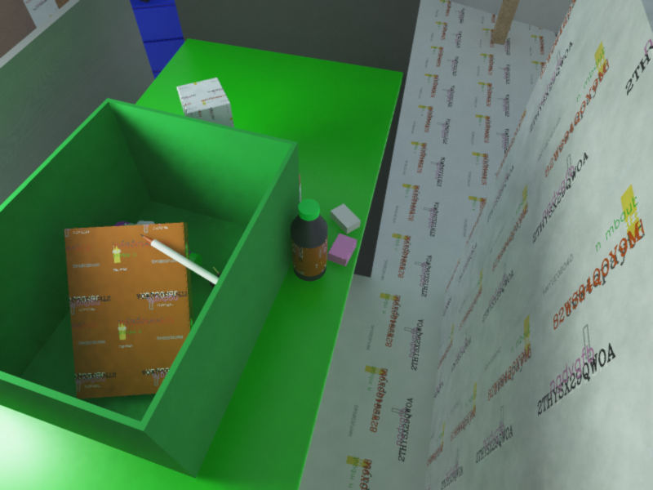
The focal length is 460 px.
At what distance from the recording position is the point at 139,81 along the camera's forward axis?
1.277 m

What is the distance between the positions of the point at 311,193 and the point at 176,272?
1.106 ft

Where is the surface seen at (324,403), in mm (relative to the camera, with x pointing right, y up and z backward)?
(-7, -532, -1556)

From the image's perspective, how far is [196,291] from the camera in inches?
29.16

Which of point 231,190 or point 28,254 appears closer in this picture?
point 28,254

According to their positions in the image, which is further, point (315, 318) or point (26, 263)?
point (315, 318)

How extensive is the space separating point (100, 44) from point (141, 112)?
57.2 centimetres

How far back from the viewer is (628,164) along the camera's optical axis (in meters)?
0.556

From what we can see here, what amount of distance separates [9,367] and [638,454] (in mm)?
747

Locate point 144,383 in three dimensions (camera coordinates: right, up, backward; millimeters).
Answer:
(-246, -187, -623)

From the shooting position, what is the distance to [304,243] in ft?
2.226

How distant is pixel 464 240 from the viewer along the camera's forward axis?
197.9 cm

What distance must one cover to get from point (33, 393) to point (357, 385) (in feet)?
4.156

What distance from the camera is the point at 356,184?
894 millimetres

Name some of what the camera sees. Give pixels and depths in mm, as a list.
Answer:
- block (342, 249): 775 mm
- pen (182, 260): 606 mm
- bottle (309, 242): 674 mm
- book (126, 306): 618 mm

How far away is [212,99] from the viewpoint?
0.720 metres

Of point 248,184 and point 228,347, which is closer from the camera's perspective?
point 228,347

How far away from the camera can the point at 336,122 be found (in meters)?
1.004
